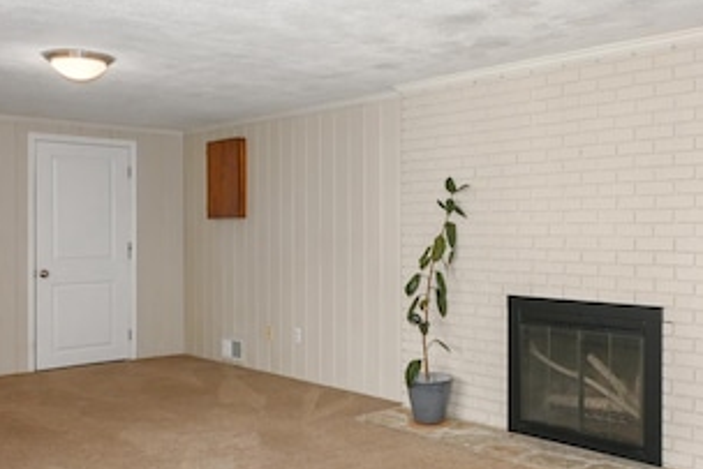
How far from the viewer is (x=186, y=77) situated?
531 centimetres

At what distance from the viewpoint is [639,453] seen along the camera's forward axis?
416cm

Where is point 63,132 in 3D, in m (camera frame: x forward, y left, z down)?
(7.51, 2.59, -0.93)

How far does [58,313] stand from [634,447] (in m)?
5.38

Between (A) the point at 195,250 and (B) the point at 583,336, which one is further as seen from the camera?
(A) the point at 195,250

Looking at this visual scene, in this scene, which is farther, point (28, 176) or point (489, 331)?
point (28, 176)

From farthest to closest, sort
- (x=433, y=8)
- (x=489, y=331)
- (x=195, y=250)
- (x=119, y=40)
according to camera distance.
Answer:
1. (x=195, y=250)
2. (x=489, y=331)
3. (x=119, y=40)
4. (x=433, y=8)

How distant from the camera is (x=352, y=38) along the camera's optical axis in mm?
4179

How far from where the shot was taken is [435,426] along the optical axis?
5.10 meters

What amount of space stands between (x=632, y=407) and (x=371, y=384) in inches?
90.7

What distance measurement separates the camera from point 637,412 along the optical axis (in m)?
4.21

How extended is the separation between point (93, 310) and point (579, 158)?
5.07m

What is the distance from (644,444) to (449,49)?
7.86 feet

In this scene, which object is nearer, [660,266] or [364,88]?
[660,266]

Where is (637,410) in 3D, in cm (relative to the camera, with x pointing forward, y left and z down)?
(421, -154, 95)

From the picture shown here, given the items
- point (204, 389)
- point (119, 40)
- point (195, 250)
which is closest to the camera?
point (119, 40)

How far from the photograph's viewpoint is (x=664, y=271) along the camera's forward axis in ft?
13.5

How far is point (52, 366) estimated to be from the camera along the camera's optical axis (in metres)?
7.54

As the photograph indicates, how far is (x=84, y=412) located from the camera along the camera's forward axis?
5.77 meters

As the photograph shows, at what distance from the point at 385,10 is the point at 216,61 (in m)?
1.49

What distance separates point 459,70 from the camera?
5053 millimetres

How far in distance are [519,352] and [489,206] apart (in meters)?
0.94

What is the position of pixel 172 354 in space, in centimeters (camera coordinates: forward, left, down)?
(819, 176, 120)
